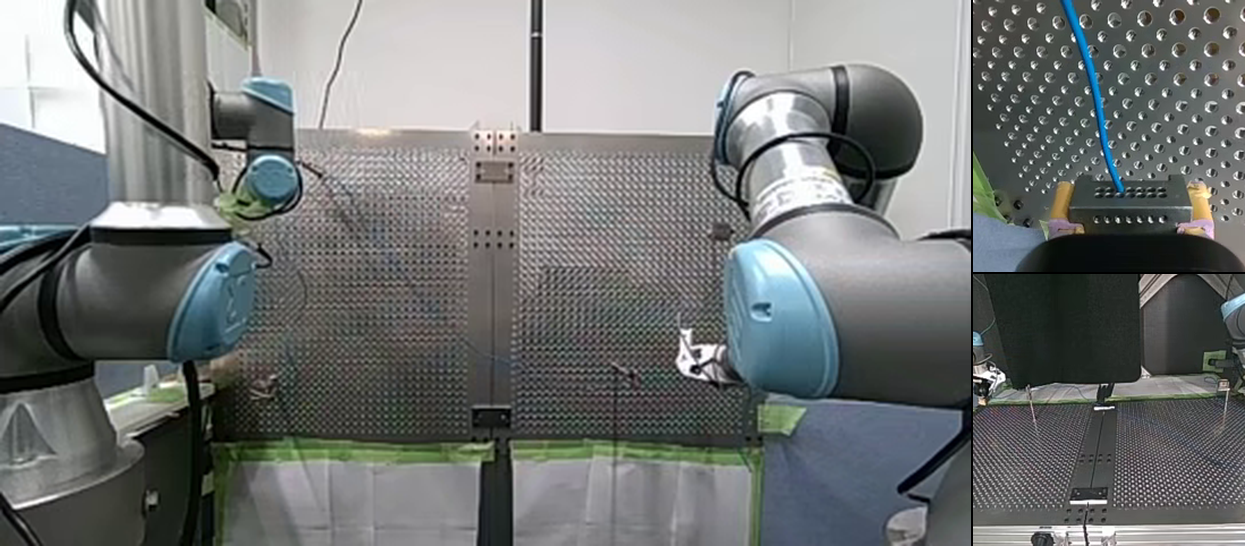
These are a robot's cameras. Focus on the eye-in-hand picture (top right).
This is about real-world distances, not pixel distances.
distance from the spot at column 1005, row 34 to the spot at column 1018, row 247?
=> 31.5 cm
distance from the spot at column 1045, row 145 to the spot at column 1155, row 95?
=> 12.0 cm
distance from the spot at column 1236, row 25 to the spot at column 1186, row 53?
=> 3.3 cm
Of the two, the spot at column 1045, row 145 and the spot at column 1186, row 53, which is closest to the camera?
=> the spot at column 1186, row 53
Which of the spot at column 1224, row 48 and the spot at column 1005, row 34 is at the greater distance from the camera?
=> the spot at column 1005, row 34
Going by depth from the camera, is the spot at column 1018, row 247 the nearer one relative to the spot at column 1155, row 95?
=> no
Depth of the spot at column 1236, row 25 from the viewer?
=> 19.2 cm
